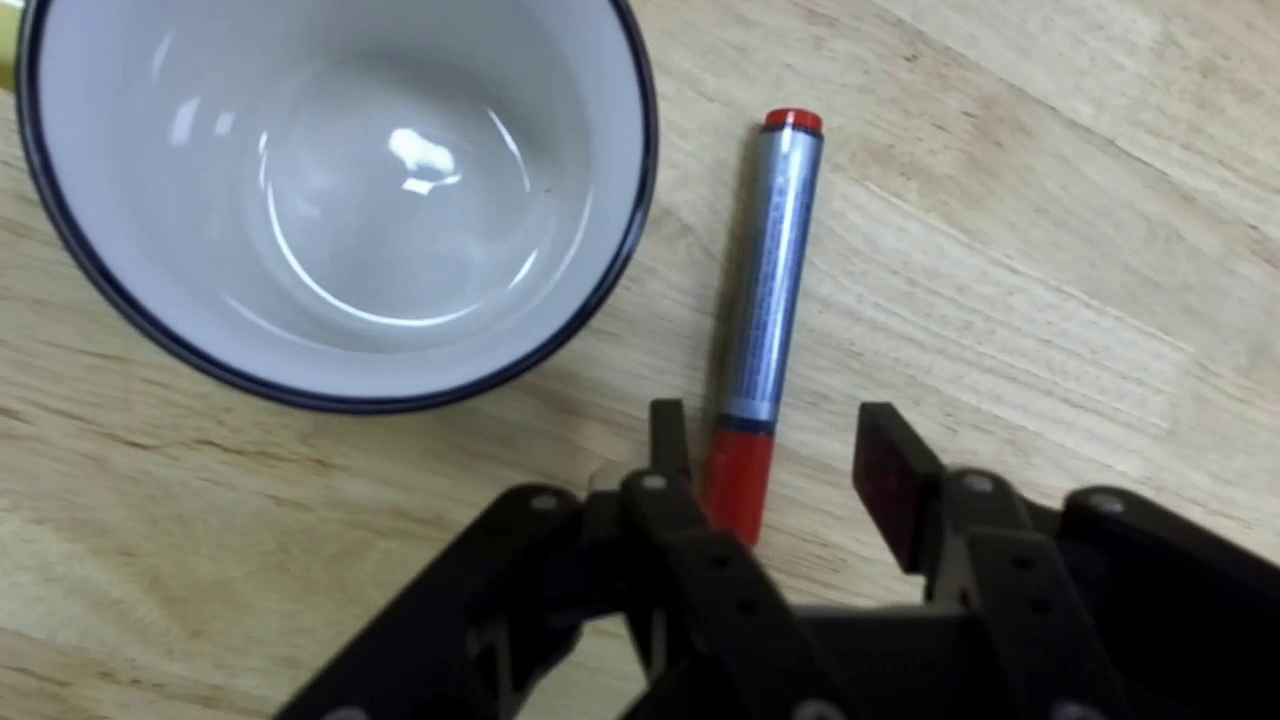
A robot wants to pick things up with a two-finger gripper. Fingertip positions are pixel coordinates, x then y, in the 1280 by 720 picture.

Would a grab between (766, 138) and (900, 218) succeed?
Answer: No

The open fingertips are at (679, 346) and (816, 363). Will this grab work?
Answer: Yes

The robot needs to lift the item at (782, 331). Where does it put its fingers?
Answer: [[694, 303], [816, 322]]

